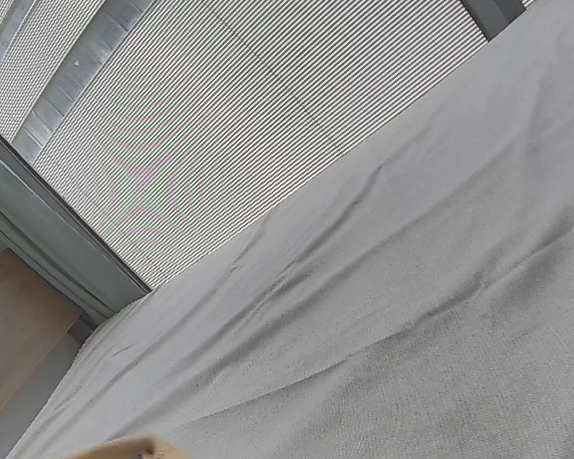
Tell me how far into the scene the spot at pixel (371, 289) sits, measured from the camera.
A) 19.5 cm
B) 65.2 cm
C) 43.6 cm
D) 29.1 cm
C
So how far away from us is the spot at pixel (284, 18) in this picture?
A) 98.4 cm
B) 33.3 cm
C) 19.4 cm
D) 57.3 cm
A
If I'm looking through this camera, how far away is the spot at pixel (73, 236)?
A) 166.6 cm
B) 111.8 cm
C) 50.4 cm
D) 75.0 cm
B
